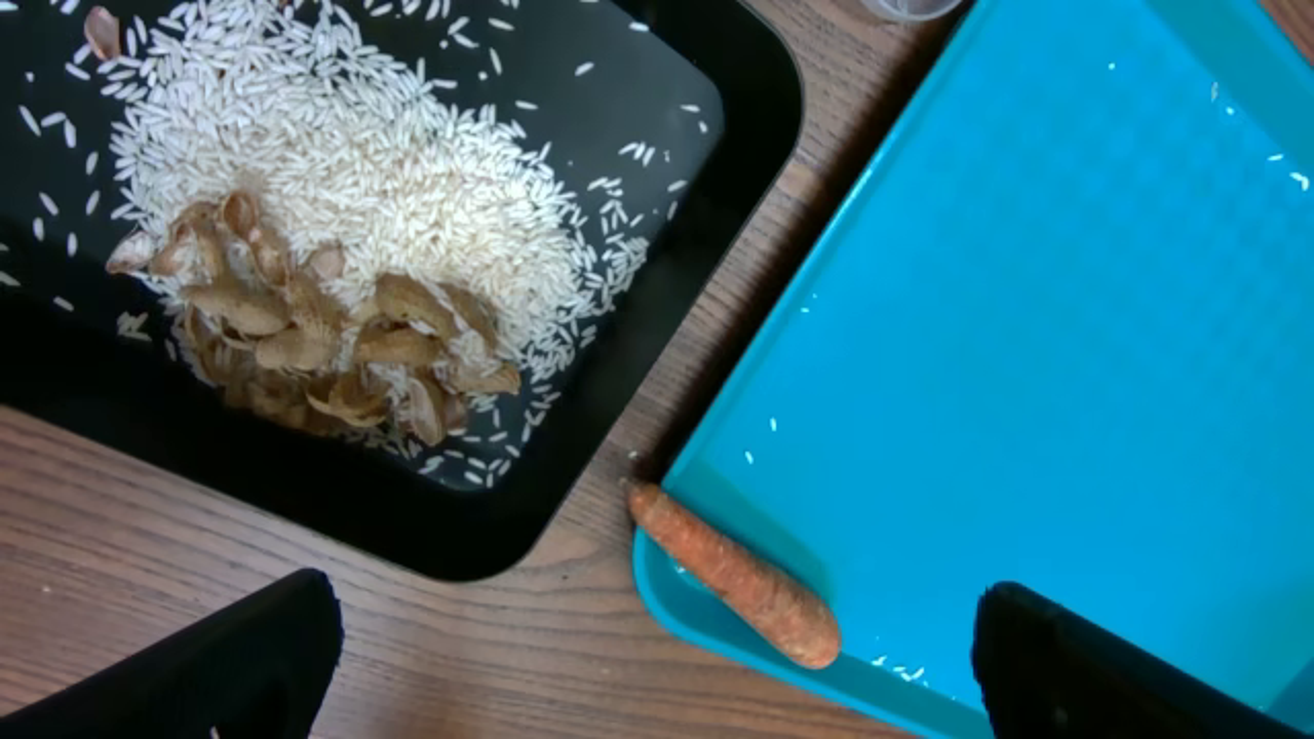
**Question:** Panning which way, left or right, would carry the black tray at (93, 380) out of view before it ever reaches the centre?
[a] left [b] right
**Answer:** [b]

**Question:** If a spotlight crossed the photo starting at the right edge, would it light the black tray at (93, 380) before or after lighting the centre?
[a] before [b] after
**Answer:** [b]

